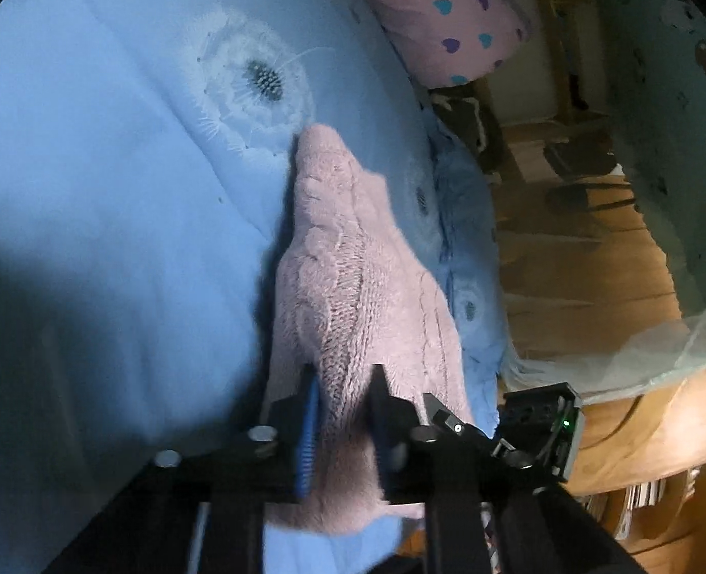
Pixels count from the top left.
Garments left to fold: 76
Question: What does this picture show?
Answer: It shows a dark gripper over a pink knitted garment lying on blue flower-patterned bedding.

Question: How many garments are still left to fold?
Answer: There are 76 garments left to fold.

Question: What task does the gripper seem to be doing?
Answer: Handling a knitted garment on a bed

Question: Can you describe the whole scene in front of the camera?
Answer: A pink cable-knit garment lies bunched on blue bedding printed with pale dandelion-like flowers, with a dark gripper reaching over it from the bottom of the view. Beyond the bed there is a light wooden surface, and a pink item with heart shapes sits near the top. The view is tilted, so the room appears at an angle.

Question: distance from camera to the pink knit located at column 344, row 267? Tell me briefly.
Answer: That's 13.7 cm.

